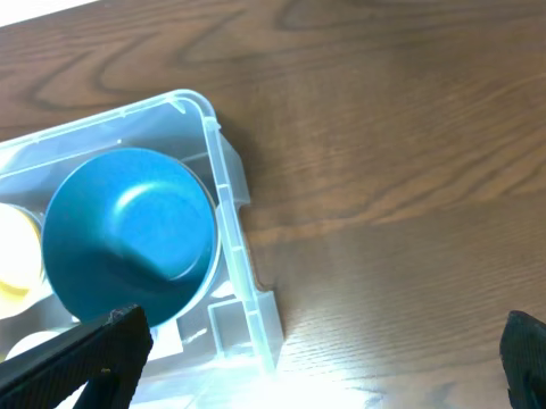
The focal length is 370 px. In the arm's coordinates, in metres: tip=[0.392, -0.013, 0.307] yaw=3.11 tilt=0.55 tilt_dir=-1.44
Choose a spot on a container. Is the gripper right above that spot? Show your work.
Container: pixel (13, 172)
Where the gripper would land: (348, 267)
Offset right in the picture ≈ -0.315 m
Offset up in the picture ≈ 0.089 m
Picture right, in the arm's axes = (cos(yaw), sin(yaw)) = (cos(3.11), sin(3.11)) = (-1.000, 0.032)
Picture up, in the arm's axes = (-sin(yaw), cos(yaw)) = (-0.032, -1.000)
Move = offset right × picture right + offset up × picture up = -0.315 × (-1.000, 0.032) + 0.089 × (-0.032, -1.000) = (0.312, -0.099) m
Goal = tip + move = (0.392, -0.013) + (0.312, -0.099) = (0.704, -0.112) m
Length of the move = √(0.312² + (-0.099)²) = 0.327 m
Lined up (within 0.02 m)? 0.327 ≥ 0.02, so no
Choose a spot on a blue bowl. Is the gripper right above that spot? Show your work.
Blue bowl: pixel (130, 231)
Where the gripper would land: (348, 267)
Offset right in the picture ≈ -0.233 m
Offset up in the picture ≈ 0.036 m
Picture right, in the arm's axes = (cos(yaw), sin(yaw)) = (cos(3.11), sin(3.11)) = (-1.000, 0.032)
Picture up, in the arm's axes = (-sin(yaw), cos(yaw)) = (-0.032, -1.000)
Move = offset right × picture right + offset up × picture up = -0.233 × (-1.000, 0.032) + 0.036 × (-0.032, -1.000) = (0.232, -0.043) m
Goal = tip + move = (0.392, -0.013) + (0.232, -0.043) = (0.624, -0.056) m
Length of the move = √(0.232² + (-0.043)²) = 0.236 m
Lined up (within 0.02 m)? 0.236 ≥ 0.02, so no
